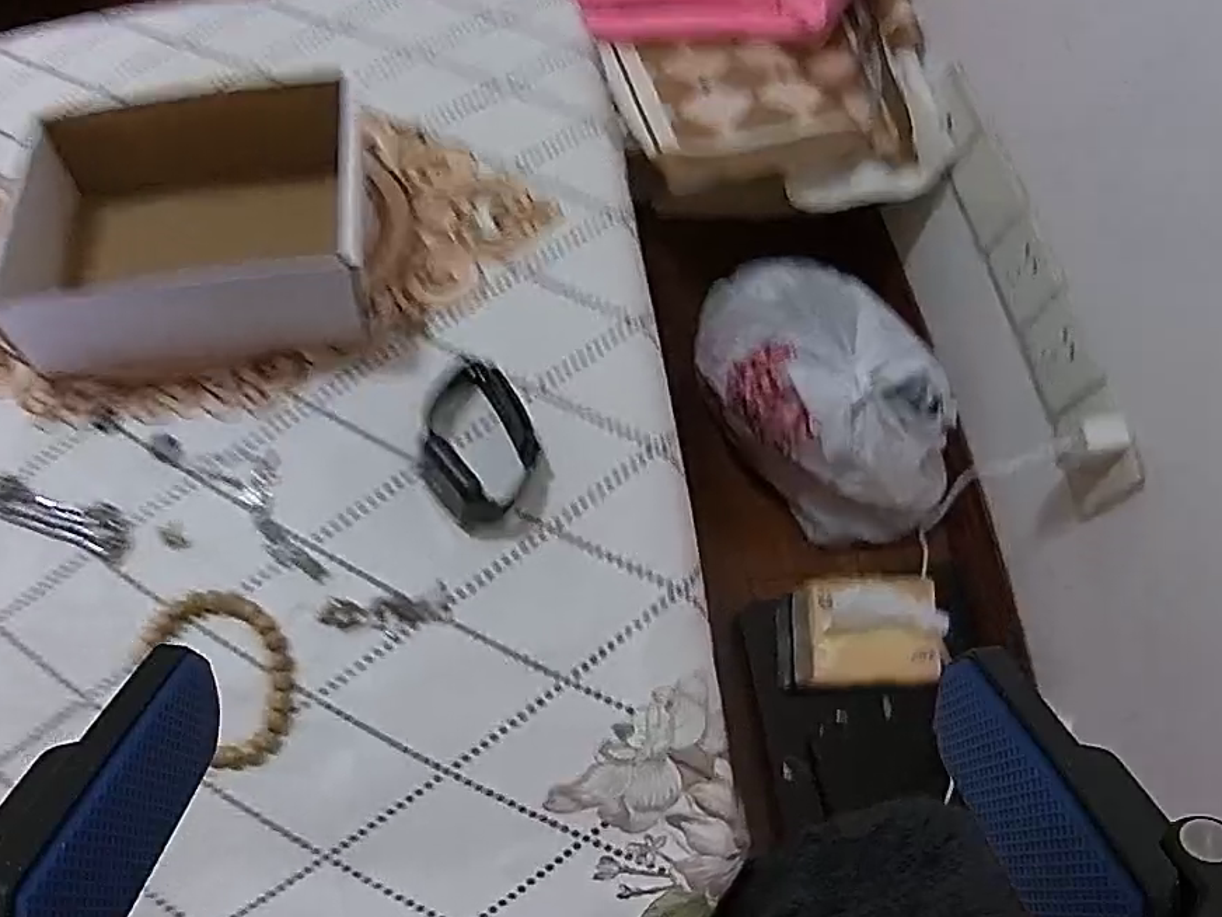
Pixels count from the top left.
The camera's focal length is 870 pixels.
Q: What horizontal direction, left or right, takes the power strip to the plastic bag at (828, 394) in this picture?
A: left
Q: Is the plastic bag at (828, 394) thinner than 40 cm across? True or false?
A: true
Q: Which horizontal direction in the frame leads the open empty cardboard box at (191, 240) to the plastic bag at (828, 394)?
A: right
